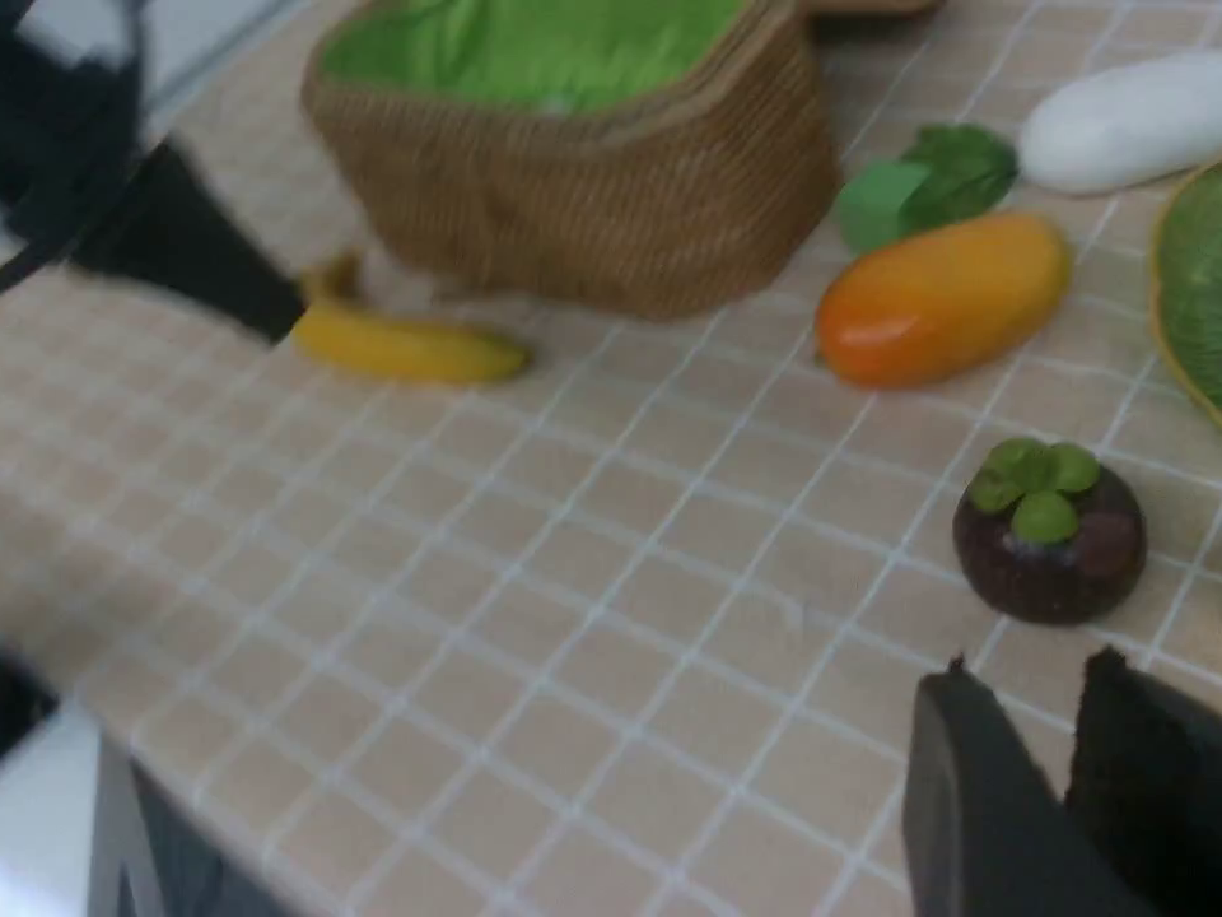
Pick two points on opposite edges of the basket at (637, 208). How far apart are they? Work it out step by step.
Real size ≈ 26.9 cm
Opposite edges: (336, 160), (834, 160)
Size in the image = 834 - 336 = 498 px
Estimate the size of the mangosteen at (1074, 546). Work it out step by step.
Real size ≈ 6.4 cm
Opposite edges: (966, 489), (1136, 580)
Size in the image = √((1136 - 966)² + (580 - 489)²) = 193 px
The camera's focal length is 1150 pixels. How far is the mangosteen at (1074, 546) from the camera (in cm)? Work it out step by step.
Depth = focal length · real size / size in the image = 1150 · 6.4 / 193 = 38.1 cm
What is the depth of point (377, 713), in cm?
48.7
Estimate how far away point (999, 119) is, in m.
0.622
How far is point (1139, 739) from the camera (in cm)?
9.5
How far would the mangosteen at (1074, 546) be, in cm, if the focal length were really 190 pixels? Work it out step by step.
Depth = focal length · real size / size in the image = 190 · 6.4 / 193 = 6.3 cm
